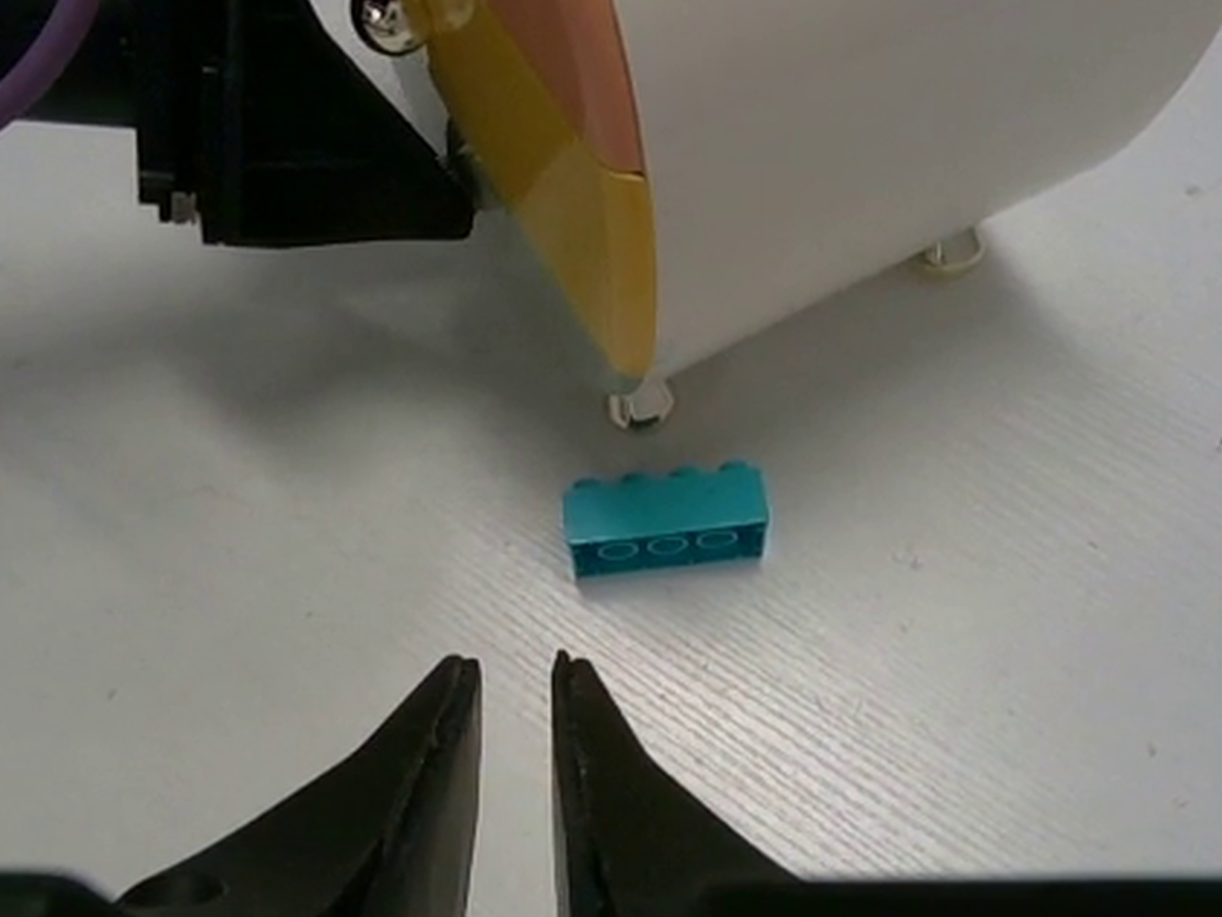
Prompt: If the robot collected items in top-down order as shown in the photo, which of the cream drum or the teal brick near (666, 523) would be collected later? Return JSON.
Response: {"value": "the teal brick"}

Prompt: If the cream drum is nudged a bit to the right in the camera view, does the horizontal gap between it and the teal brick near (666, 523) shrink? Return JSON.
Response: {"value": "no"}

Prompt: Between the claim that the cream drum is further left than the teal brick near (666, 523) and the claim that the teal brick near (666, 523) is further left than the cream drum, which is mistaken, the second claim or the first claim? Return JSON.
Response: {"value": "the first claim"}

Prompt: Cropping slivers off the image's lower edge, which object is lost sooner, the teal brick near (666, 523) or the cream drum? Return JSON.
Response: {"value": "the teal brick"}

